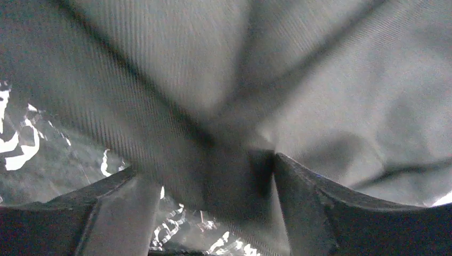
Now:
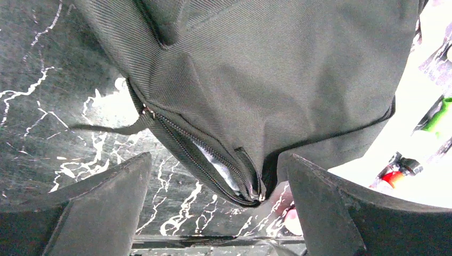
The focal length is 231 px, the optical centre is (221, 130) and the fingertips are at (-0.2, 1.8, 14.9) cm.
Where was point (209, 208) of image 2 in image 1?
[174, 219]
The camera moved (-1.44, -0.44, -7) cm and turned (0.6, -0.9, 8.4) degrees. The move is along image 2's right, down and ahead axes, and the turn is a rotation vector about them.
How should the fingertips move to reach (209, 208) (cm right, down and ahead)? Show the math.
Same point in image 1: (174, 219)
Lens distortion: small
With the camera's turn undone = (174, 219) rotated by (-0.6, 0.9, -8.4) degrees = (191, 227)
Parallax in y = 227 - 208 = 19 px
Pixels from centre = 227 - 130 = 97 px
Depth = (focal length * move down - pixels from centre * move ahead) / parallax = (231 * (-0.44) - 97 * (-7)) / 19 = (-101.64 - (-679)) / 19 = 577.36 / 19 = 30.4 cm
Right of the camera ≈ -1.7 cm
Down from the camera ≈ 10.4 cm
From the fingertips = (right, down, depth) - fingertips = (-1.7, 10.4, 30.4) - (-0.2, 1.8, 14.9) = (-1.5, 8.6, 15.5) cm
Between the fingers? no
